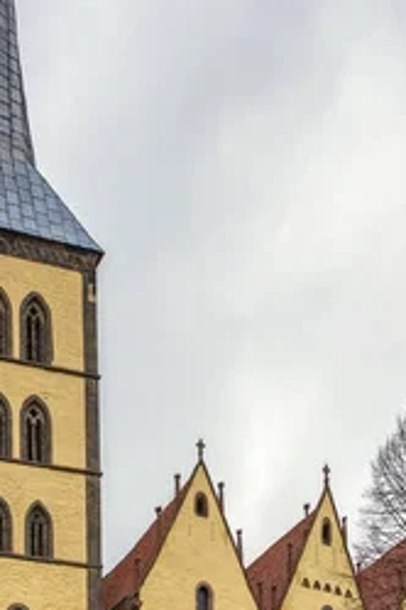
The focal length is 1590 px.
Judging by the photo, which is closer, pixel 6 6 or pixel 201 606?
pixel 201 606

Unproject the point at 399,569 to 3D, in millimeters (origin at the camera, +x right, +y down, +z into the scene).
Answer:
(4292, 5762, 34583)

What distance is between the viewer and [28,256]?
47.4 m

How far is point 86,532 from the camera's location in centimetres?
4569

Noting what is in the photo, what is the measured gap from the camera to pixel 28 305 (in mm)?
47055

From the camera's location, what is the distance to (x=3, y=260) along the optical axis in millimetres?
46916

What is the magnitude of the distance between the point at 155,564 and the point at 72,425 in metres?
5.01

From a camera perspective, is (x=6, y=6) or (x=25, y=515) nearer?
(x=25, y=515)

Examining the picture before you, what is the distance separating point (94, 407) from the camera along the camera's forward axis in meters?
47.1

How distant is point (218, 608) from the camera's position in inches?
1788

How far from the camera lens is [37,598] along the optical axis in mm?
44099

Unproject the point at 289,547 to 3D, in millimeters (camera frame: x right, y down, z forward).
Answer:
(2722, 7598, 49708)

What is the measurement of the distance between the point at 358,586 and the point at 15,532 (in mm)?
9822

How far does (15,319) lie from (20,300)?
0.66m

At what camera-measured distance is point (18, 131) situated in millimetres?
52233

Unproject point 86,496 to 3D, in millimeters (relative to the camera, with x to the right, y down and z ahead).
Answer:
(-3381, 5550, 46024)

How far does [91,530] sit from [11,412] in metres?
4.12

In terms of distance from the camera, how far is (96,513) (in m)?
46.0

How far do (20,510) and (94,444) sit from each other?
3354 millimetres

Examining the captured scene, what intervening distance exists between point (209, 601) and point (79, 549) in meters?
4.00
